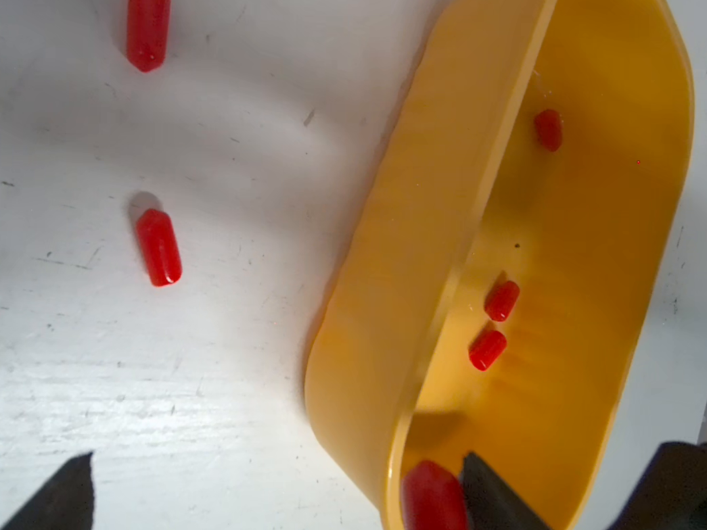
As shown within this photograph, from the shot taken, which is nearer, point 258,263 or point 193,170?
point 193,170

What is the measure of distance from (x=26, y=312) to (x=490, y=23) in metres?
0.190

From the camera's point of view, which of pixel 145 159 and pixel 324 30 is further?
pixel 324 30

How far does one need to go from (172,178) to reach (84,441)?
8.8 centimetres

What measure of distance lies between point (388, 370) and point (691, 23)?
0.440m

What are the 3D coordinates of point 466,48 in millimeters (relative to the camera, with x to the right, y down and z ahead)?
(44, -82, 187)

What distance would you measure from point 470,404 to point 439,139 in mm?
167

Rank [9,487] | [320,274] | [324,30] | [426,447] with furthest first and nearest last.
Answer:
[426,447] → [320,274] → [324,30] → [9,487]

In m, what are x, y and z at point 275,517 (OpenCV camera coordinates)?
(-0.037, 0.105, 0.211)

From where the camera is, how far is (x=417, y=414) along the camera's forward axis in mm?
261

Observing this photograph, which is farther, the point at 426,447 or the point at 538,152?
the point at 538,152

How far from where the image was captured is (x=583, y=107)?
28.5 cm

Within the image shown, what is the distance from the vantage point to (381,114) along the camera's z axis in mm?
206

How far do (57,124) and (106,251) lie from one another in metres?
0.040

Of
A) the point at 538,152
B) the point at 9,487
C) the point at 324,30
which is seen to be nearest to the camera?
the point at 9,487

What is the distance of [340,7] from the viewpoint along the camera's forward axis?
180mm

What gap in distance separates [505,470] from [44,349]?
0.775 feet

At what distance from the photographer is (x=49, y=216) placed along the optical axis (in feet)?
0.409

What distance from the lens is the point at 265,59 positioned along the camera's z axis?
16.2 centimetres

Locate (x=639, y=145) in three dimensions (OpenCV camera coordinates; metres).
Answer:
(0.154, -0.063, 0.275)

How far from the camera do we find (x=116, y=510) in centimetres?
15.9

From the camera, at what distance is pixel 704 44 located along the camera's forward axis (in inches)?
17.59

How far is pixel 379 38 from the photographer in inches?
7.77
